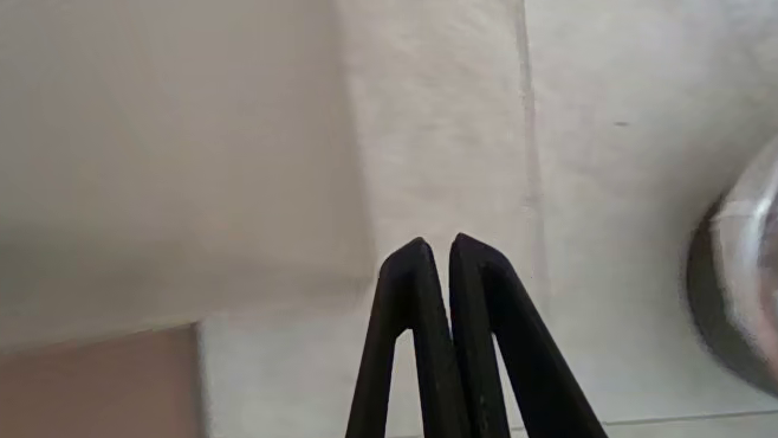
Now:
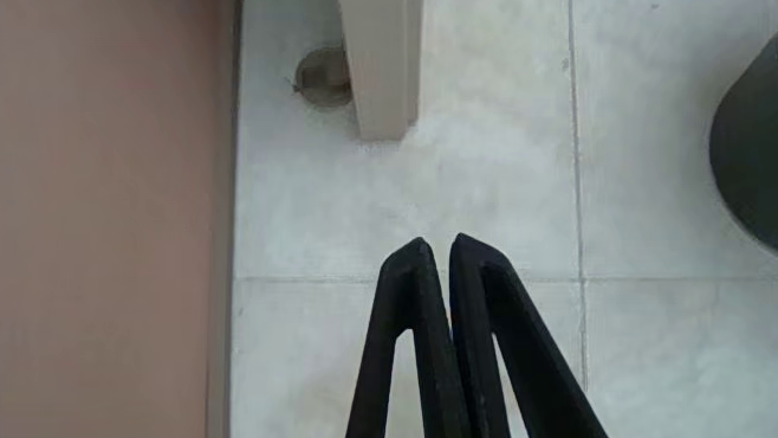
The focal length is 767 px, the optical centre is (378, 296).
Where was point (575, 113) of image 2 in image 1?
[541, 251]
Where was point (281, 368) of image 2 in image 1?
out of view
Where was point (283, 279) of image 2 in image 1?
out of view
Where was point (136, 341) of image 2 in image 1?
out of view
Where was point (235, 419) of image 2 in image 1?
out of view
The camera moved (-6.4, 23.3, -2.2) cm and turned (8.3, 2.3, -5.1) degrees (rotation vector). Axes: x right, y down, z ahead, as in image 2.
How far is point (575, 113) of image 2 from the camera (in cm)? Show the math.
Same point in image 1: (541, 251)
Lens distortion: small
Without the rotation = (541, 251) rotated by (-8.3, -2.3, 5.1) degrees = (508, 375)
Disparity in y = 375 - 113 = 262 px
Pixels from centre = 375 - 296 = 79 px
Depth = (focal length × move down - pixels from centre × move ahead) / disparity = (767 × 23.3 - 79 × (-2.2)) / 262 = (17871.1 - (-173.8)) / 262 = 18044.9 / 262 = 68.9 cm
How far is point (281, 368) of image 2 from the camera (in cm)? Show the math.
Same point in image 1: out of view, so can't triangulate
Estimated depth ≈ 65.8 cm
